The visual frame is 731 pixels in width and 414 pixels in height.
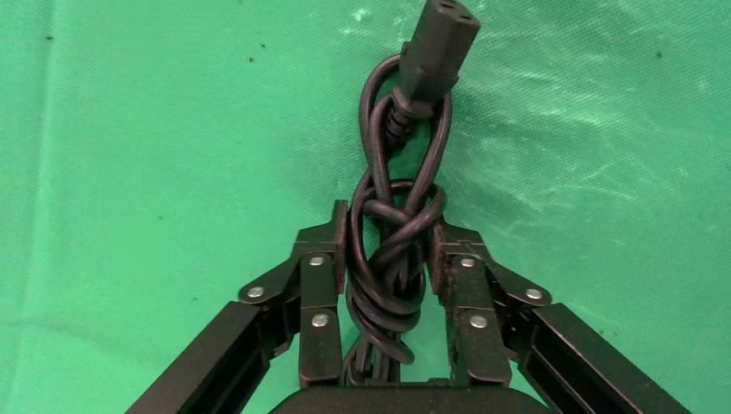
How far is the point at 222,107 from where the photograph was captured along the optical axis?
0.567ft

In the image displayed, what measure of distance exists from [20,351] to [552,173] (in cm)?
31.8

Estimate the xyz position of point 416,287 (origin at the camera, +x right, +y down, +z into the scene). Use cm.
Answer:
(2.1, 3.2, 15.8)

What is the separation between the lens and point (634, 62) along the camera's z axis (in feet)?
0.49

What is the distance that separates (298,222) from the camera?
0.612 feet

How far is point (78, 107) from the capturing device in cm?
18.0

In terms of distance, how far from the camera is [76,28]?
17.0 centimetres

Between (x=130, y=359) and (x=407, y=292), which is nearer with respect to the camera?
(x=407, y=292)

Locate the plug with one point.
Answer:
(437, 42)

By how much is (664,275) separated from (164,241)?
24.8 centimetres

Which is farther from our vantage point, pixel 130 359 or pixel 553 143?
pixel 130 359

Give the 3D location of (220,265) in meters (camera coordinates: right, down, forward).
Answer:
(-0.077, 0.028, 0.197)

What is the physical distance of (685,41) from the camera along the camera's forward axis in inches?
5.81

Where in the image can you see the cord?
(392,260)

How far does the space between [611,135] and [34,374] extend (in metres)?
0.35

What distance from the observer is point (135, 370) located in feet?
0.74

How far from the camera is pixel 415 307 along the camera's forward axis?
151 mm

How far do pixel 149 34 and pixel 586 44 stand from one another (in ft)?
0.62
